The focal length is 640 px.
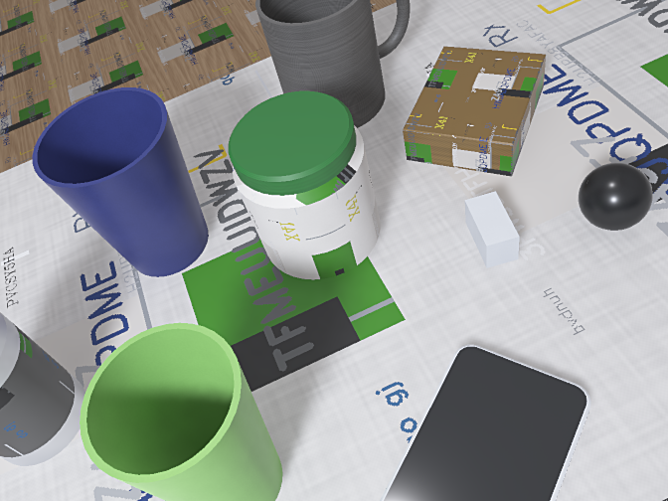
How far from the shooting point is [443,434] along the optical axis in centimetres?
32.8

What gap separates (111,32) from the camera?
231.6 centimetres

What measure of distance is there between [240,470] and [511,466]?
132 mm

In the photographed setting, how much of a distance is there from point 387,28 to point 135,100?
256mm

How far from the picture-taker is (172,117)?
0.55 metres

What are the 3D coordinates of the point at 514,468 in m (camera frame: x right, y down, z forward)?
(0.087, 0.105, 0.312)

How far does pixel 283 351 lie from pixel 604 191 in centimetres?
20.7

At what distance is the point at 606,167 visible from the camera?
374 mm

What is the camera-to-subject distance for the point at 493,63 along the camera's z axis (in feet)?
1.51

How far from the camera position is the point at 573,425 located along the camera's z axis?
0.32m

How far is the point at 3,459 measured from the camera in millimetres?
376

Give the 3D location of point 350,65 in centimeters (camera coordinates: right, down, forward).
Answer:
(1.1, -13.0, 44.8)

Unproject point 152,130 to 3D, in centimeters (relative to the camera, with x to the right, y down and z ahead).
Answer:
(-11.9, -7.8, 41.5)

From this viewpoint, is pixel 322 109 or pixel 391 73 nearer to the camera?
pixel 322 109

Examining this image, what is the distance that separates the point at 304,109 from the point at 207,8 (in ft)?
6.95

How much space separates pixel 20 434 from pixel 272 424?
0.452ft

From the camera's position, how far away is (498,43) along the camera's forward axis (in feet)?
1.70

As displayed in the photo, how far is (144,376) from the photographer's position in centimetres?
29.3

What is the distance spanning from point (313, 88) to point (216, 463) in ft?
0.95
